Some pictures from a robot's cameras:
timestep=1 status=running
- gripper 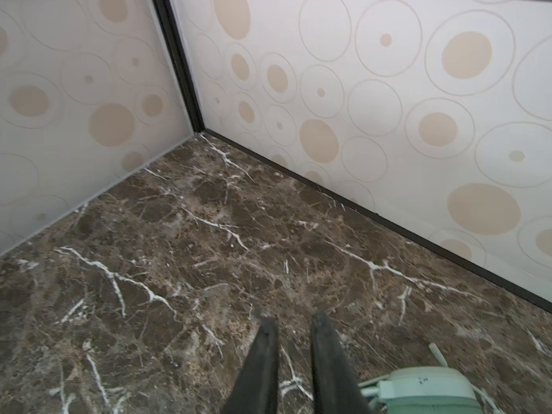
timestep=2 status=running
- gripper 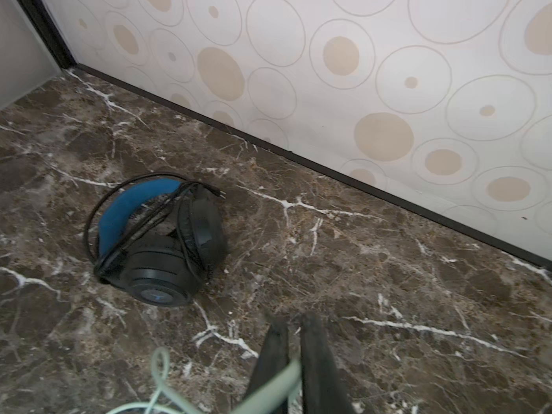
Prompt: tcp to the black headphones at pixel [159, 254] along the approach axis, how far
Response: 185 millimetres.

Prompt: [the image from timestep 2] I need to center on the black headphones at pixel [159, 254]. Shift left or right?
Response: Left.

